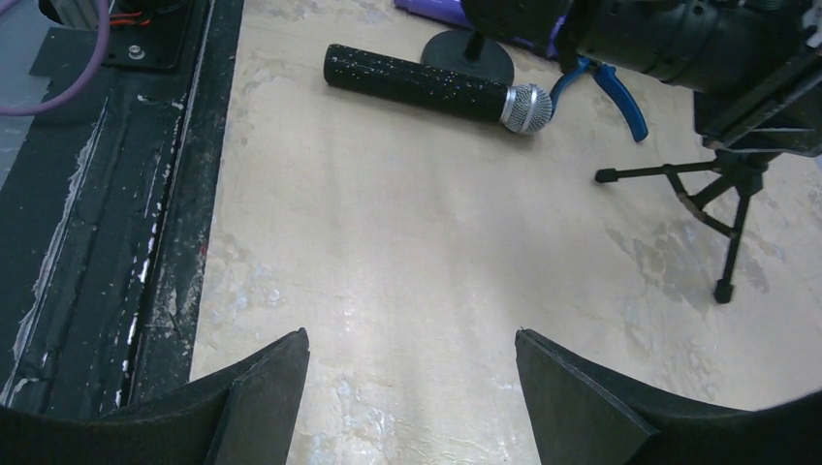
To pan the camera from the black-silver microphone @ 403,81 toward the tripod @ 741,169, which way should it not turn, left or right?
Left.
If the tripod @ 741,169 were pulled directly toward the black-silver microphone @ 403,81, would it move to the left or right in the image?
Left.
